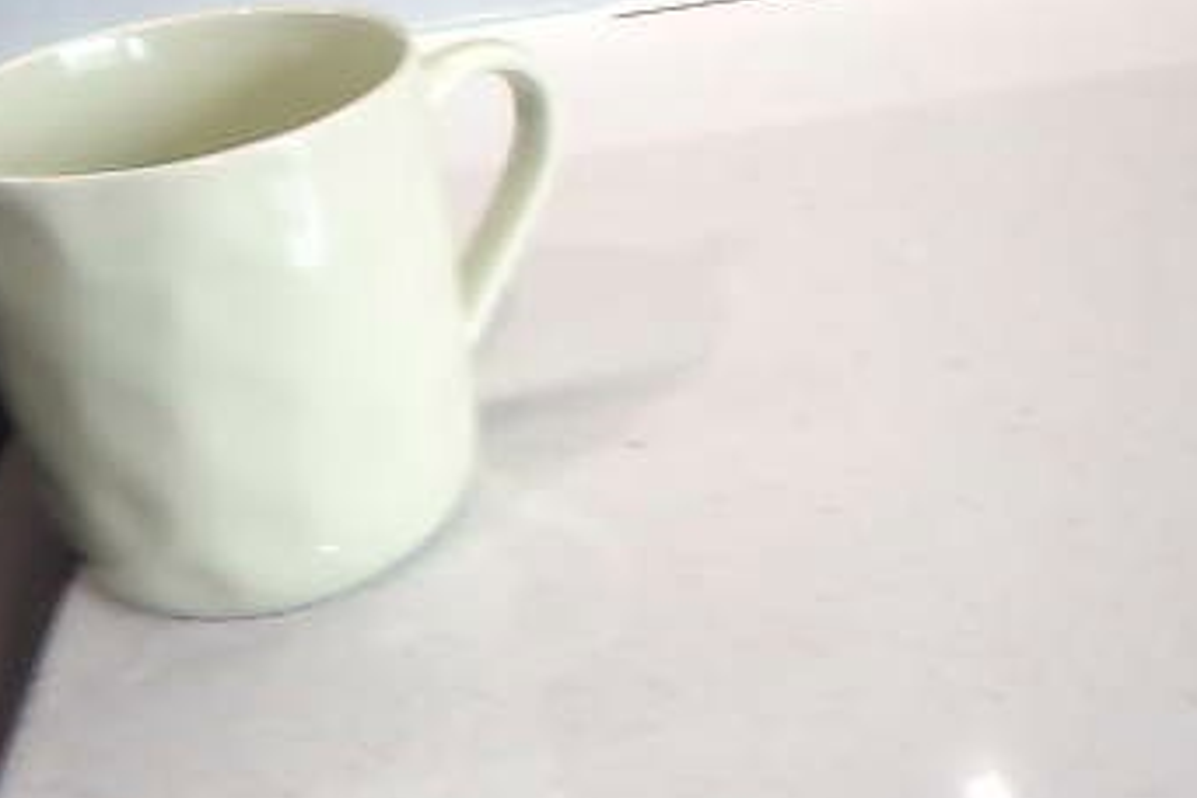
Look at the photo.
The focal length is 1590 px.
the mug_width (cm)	11
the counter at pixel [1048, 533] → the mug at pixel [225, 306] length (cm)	15
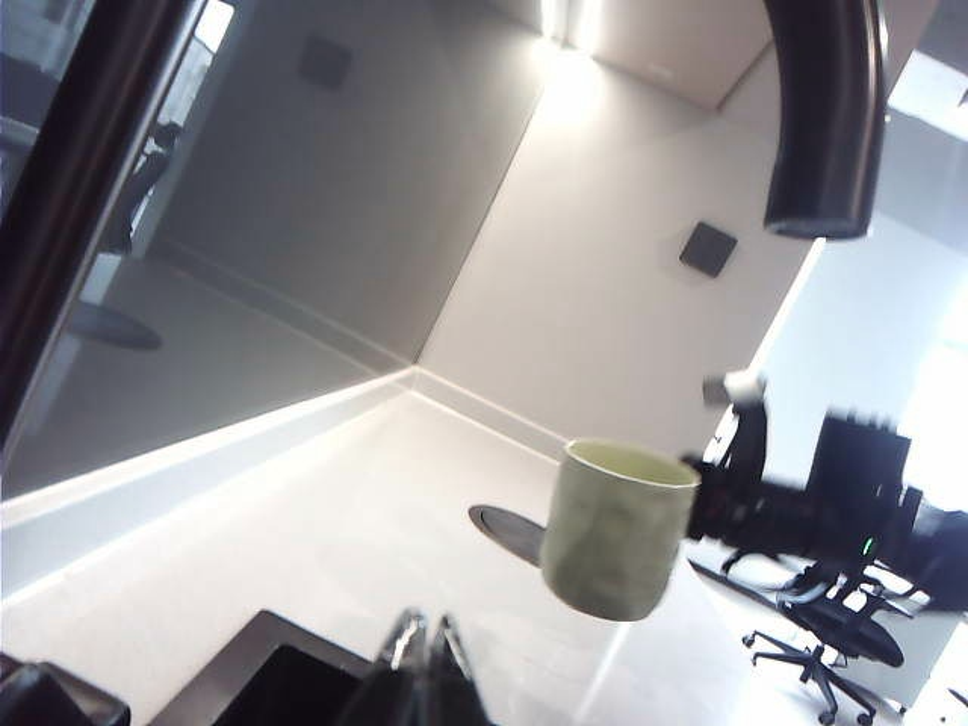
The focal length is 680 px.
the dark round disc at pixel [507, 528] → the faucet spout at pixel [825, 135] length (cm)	74
